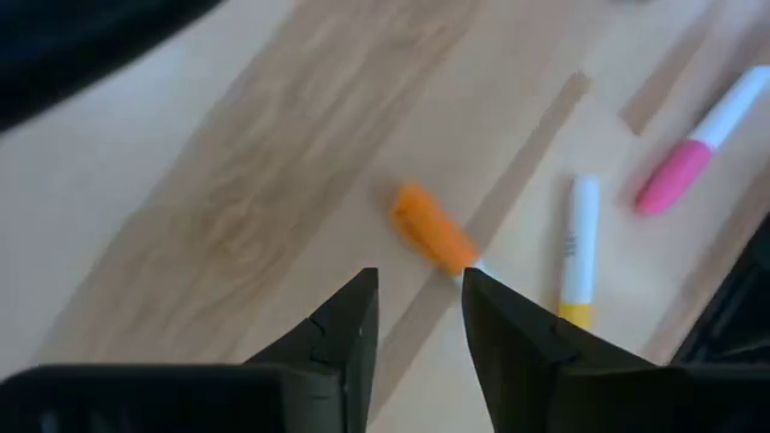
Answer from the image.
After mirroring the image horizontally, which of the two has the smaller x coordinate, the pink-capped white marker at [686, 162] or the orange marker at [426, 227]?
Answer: the pink-capped white marker
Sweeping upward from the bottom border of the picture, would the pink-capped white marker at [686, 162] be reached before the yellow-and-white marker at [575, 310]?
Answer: no
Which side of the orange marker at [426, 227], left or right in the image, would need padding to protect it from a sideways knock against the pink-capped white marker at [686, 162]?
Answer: right
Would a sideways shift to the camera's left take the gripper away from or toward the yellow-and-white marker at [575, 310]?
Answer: away from
